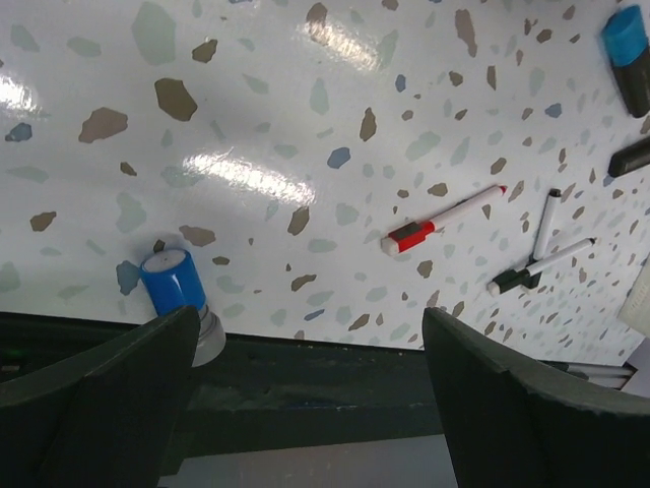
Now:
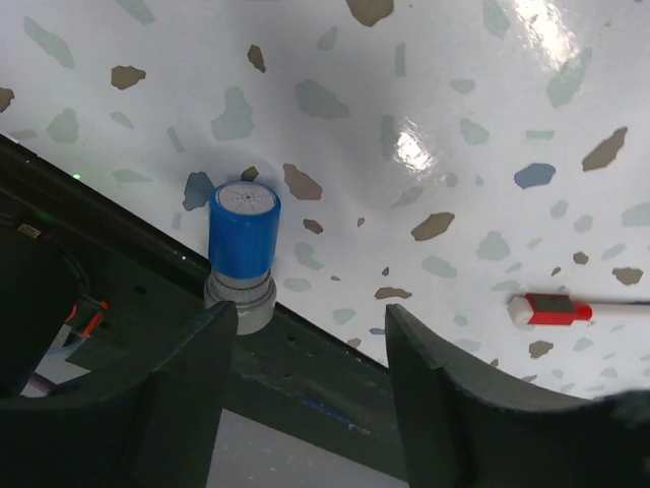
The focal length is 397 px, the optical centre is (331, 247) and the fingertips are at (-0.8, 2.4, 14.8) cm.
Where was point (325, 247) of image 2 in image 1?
[238, 271]
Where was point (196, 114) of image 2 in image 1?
[103, 223]
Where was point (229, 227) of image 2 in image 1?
[162, 283]
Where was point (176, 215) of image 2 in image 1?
[119, 303]
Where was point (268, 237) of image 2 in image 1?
[193, 278]
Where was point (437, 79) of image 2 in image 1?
[246, 131]
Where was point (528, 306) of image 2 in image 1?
[393, 241]
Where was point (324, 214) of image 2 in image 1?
[224, 248]
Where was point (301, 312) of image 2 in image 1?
[247, 331]
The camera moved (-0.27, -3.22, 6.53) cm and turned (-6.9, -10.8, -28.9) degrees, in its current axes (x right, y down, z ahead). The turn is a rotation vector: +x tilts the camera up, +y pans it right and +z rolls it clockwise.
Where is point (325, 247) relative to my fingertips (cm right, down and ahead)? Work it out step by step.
In image 1: (238, 271)
Lens distortion: small
Corrected for the turn = (238, 271) rotated by (6.9, 10.8, 28.9) degrees = (323, 196)
Disparity in y = 196 - 247 = -51 px
Pixels from centre = 196 - 247 = -51 px
Depth = (focal length × move down - pixels from centre × move ahead) / disparity = (397 × (-3.22) - (-51) × 6.53) / (-51) = (-1278.34 - (-333.03)) / (-51) = -945.31 / (-51) = 18.5 cm
Right of the camera = (x - centre x) × depth / focal length = (325 - 331) × 18.5 / 397 = -0.3 cm
Down from the camera = (y - centre y) × depth / focal length = (247 - 247) × 18.5 / 397 = 0.0 cm
Offset = (right, down, depth) - fingertips = (-0.3, 0.0, 18.5) - (-0.8, 2.4, 14.8) = (0.5, -2.4, 3.7) cm
Between the fingers? no
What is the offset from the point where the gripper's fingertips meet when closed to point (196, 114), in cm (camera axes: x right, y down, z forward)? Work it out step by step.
In image 1: (103, 223)
Lens distortion: small
Corrected for the turn = (103, 223) rotated by (6.9, 10.8, 28.9) degrees = (234, 95)
Disparity in x = 234 - 196 = 38 px
Pixels from centre = 234 - 331 = -97 px
Depth = (focal length × move right - pixels from centre × move ahead) / disparity = (397 × (-0.27) - (-97) × 6.53) / 38 = (-107.19 - (-633.41)) / 38 = 526.22 / 38 = 13.8 cm
Right of the camera = (x - centre x) × depth / focal length = (196 - 331) × 13.8 / 397 = -4.7 cm
Down from the camera = (y - centre y) × depth / focal length = (114 - 247) × 13.8 / 397 = -4.6 cm
Offset = (right, down, depth) - fingertips = (-4.7, -4.6, 13.8) - (-0.8, 2.4, 14.8) = (-3.9, -7.0, -1.0) cm
Between the fingers? no
